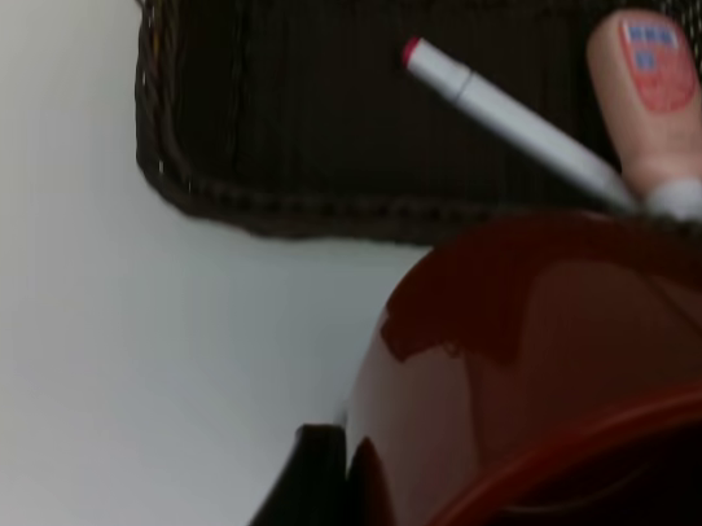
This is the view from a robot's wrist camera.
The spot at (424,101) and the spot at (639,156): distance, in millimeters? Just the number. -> 114
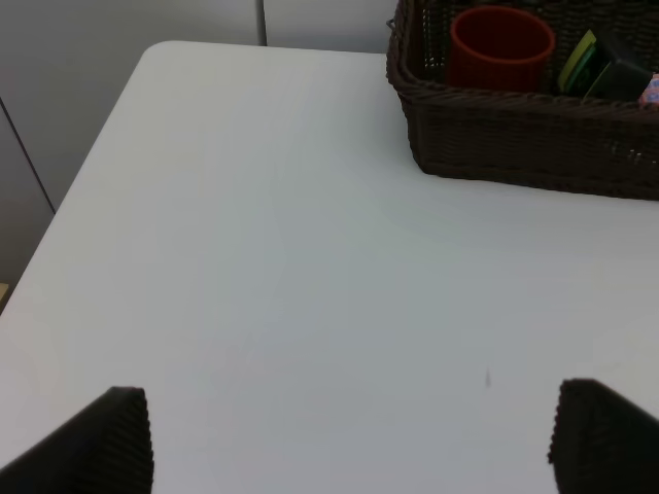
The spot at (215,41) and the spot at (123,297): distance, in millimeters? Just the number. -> 369
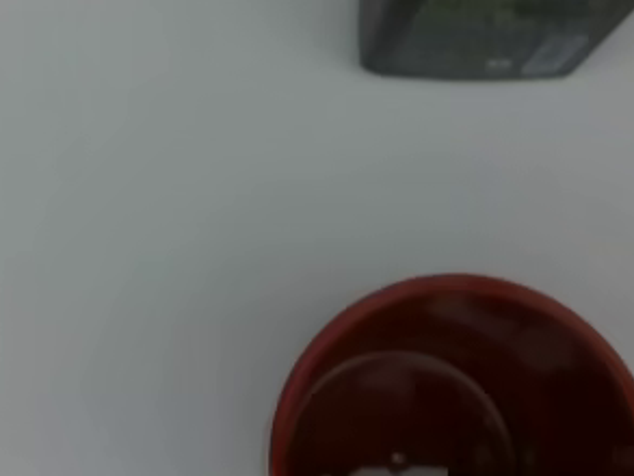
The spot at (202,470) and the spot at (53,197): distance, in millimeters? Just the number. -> 90
